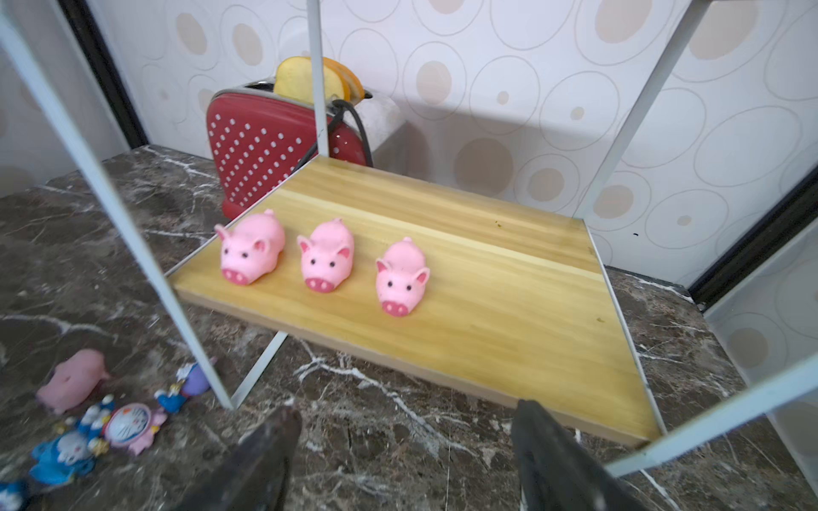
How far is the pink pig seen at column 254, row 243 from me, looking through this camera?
0.170 m
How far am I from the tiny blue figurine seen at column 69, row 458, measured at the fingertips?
0.300 m
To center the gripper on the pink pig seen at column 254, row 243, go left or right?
left
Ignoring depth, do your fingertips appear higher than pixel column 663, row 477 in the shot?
yes
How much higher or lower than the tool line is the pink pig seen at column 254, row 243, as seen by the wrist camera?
up 0.017 m
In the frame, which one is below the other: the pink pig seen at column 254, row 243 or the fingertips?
the fingertips
